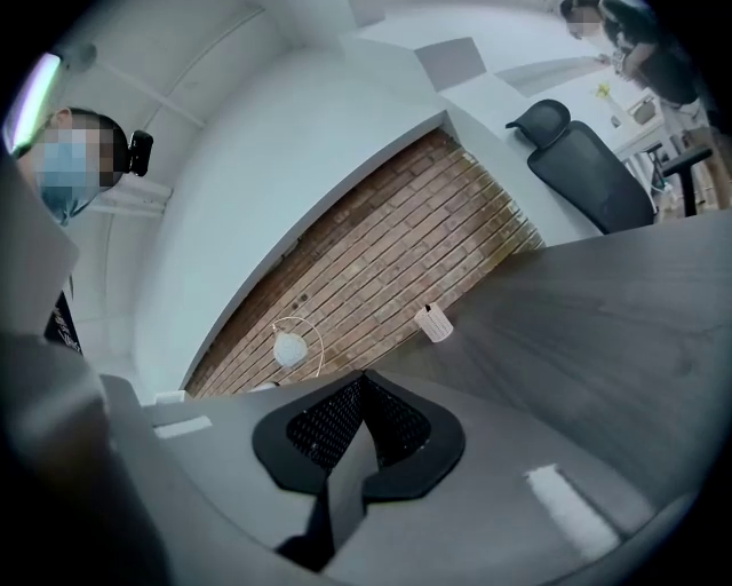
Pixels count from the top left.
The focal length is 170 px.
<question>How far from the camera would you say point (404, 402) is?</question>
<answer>73 mm.</answer>
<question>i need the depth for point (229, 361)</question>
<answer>972 mm.</answer>
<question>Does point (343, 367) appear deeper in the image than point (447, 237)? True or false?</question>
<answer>True.</answer>
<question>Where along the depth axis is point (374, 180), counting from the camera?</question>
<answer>722 mm.</answer>
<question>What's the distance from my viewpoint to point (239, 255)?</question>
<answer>724 mm.</answer>
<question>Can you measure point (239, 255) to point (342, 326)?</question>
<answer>612 mm.</answer>
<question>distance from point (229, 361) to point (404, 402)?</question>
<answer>1415 mm.</answer>
